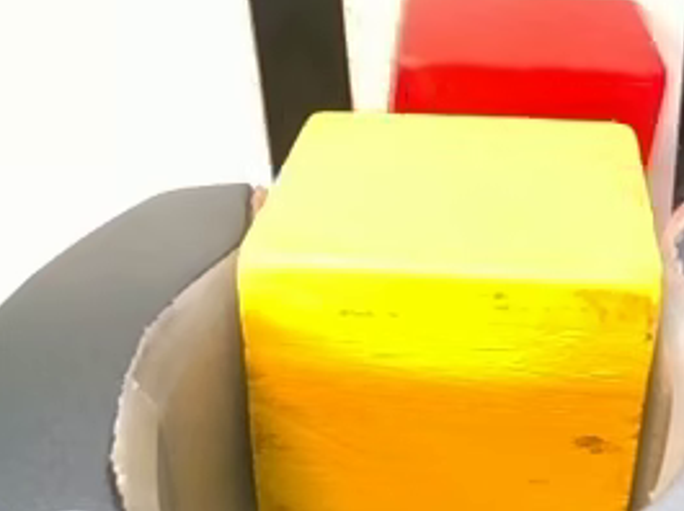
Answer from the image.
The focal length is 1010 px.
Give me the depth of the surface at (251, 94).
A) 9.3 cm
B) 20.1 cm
B
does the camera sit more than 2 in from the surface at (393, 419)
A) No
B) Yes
B
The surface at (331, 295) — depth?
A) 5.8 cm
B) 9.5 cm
B
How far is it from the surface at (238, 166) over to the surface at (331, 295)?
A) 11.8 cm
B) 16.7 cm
A
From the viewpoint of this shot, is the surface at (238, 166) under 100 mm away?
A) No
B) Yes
A
